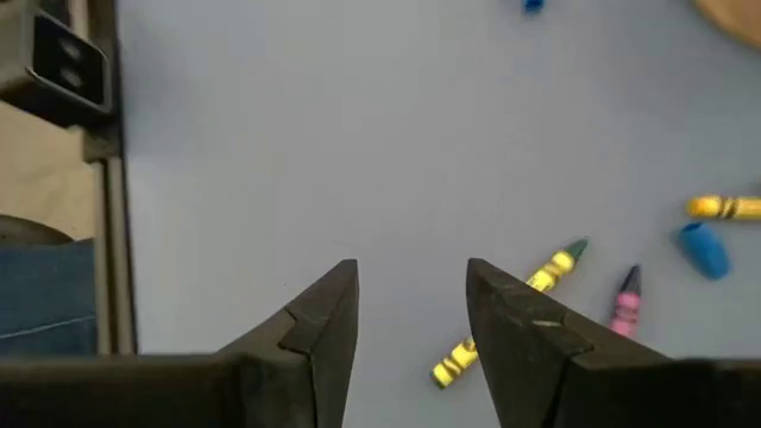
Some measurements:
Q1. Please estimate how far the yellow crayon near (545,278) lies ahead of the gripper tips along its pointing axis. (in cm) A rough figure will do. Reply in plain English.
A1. It's 5 cm.

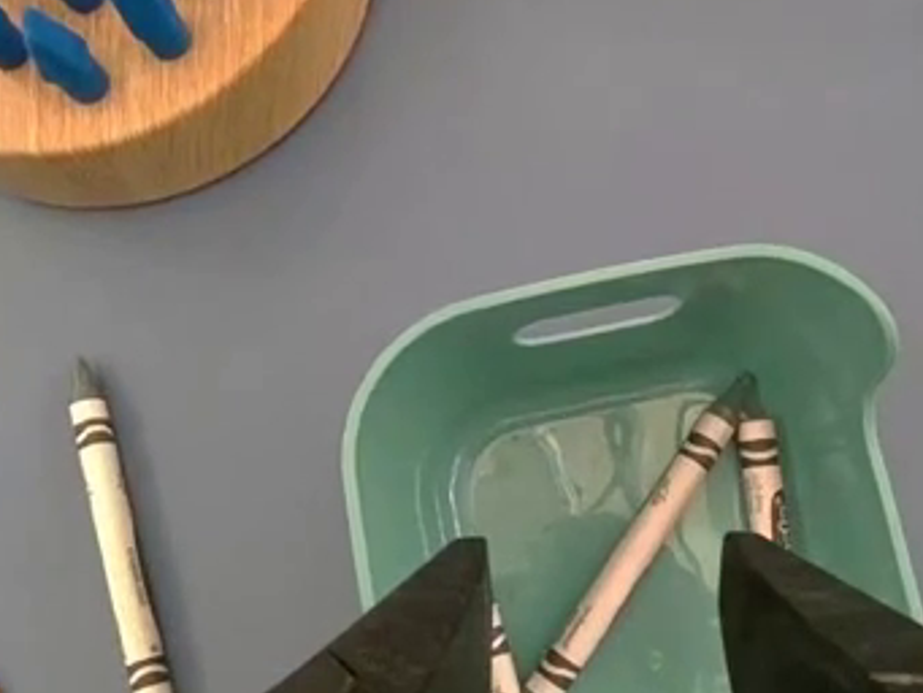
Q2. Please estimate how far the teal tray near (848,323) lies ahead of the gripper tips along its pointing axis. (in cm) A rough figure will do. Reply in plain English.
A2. It's 8 cm.

